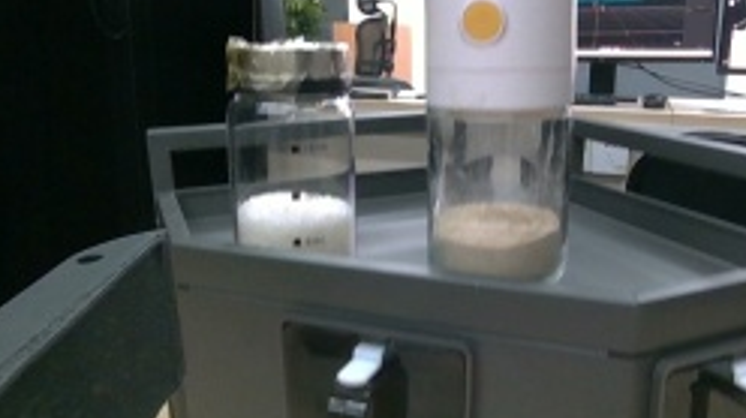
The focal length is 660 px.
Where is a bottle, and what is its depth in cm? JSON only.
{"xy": [500, 28], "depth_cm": 21.7}
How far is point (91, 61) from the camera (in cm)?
160.8
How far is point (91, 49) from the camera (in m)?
1.605
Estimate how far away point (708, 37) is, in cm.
185.4
